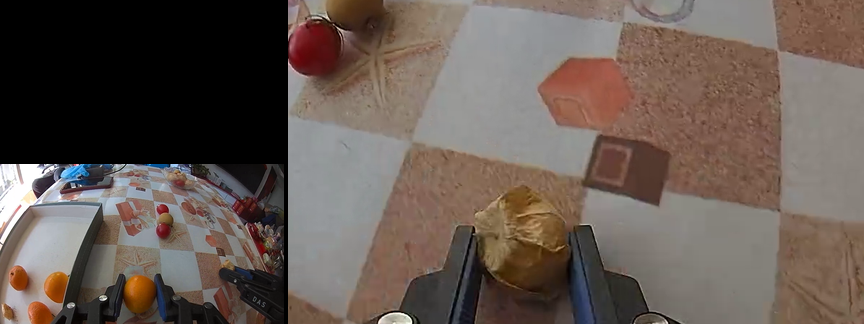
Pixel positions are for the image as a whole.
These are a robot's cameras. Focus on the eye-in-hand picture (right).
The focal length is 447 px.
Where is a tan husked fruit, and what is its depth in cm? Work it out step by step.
Pixel: (522, 239)
Edges: (478, 244), (566, 236)
Span in the image = sqrt((566 - 478)^2 + (244 - 236)^2) = 88 px
Real span: about 2.2 cm
Distance from the camera = focal length * real span / span in the image = 447 * 2.2 / 88 = 11.2 cm
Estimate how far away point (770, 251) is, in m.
0.118
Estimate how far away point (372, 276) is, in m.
0.132
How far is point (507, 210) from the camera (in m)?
0.108
